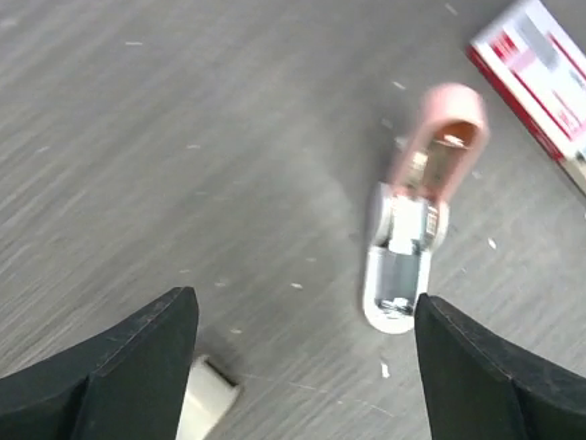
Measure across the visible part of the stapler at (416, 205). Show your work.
Actual size ≈ 3.4 cm
Endpoints: (374, 189), (448, 218)
Size in pixels = sqrt((448 - 374)^2 + (218 - 189)^2) = 79 px
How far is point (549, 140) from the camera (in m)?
0.242
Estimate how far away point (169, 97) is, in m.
0.236
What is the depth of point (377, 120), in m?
0.244
